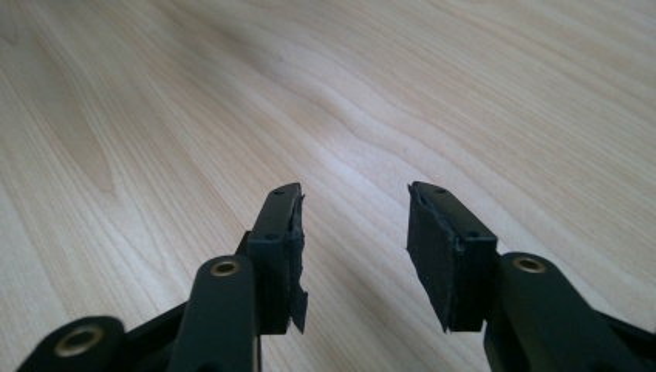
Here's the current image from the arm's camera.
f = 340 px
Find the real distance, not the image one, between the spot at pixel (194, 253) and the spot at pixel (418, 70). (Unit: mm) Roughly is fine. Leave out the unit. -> 149
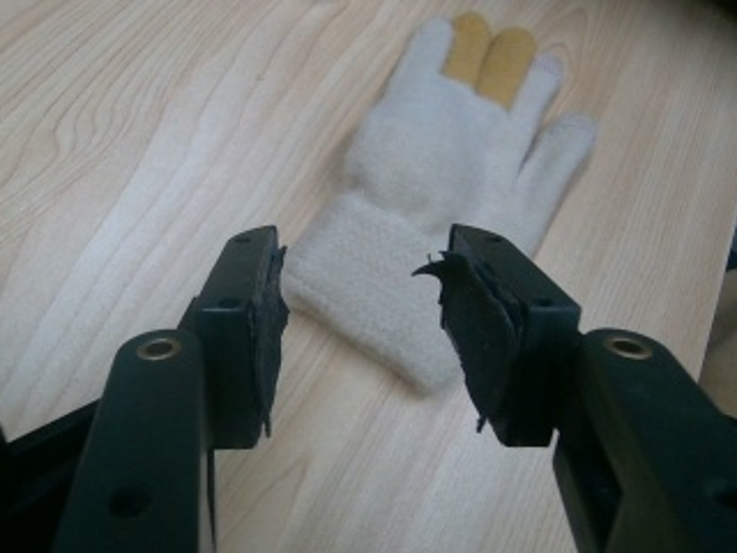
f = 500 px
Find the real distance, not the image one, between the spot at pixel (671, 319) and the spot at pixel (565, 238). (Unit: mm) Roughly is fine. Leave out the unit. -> 57
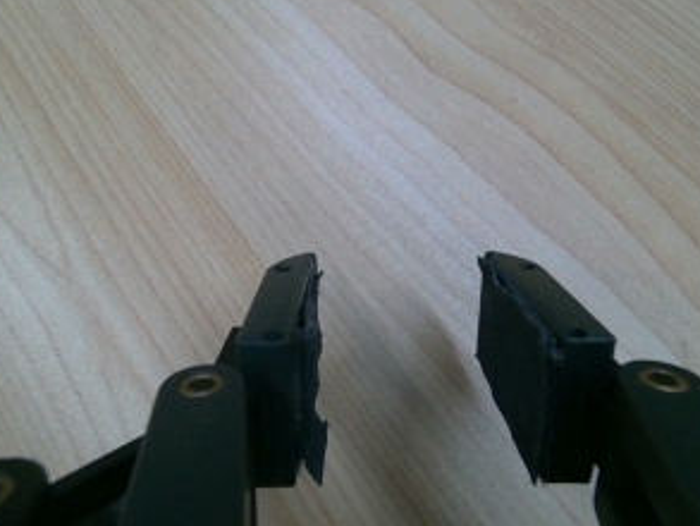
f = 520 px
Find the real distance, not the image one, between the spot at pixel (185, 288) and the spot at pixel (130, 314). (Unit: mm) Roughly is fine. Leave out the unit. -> 13
